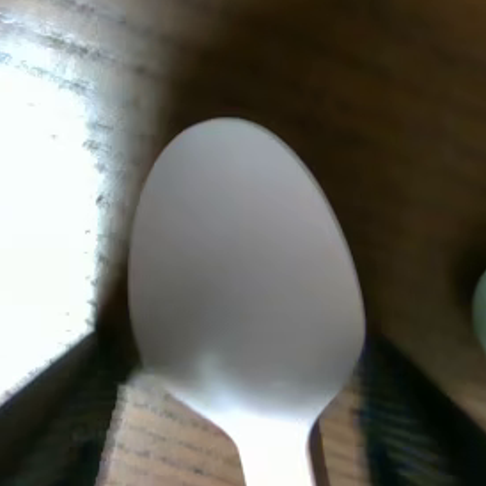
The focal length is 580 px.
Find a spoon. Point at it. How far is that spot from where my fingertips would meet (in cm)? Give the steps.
Where the fingertips would meet: at (233, 379), depth ≈ 9.5 cm
Spoon: at (245, 295), depth ≈ 8.3 cm
Ahead = object depth - fingertip depth = 8.3 - 9.5 = -1.2 cm
Right of the fingertips ≈ 0.2 cm
Down from the fingertips ≈ -1.6 cm
Total distance = √(ahead² + right² + down²) = √((-1.2)² + 0.2² + (-1.6)²) = 2.0 cm
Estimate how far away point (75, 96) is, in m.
0.08
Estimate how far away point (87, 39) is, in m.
0.08
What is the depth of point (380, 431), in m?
0.08
